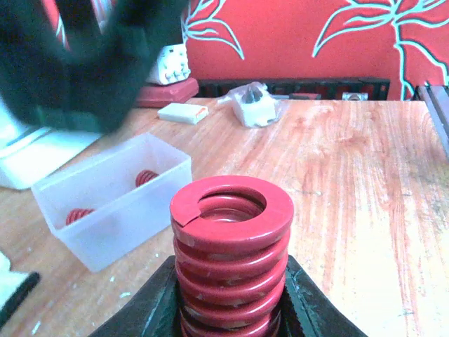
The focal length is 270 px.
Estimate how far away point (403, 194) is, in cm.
30.8
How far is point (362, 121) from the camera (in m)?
0.461
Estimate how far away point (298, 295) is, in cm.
6.4
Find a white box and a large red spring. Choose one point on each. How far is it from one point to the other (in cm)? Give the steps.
White box: pixel (130, 214), depth ≈ 26.7 cm
Large red spring: pixel (229, 214), depth ≈ 7.5 cm
Difference across the image ≈ 10.2 cm
Depth difference = 26.7 - 7.5 = 19.2 cm
Distance = √(difference across the image² + depth difference²) = √(10.2² + 19.2²) = 21.7 cm
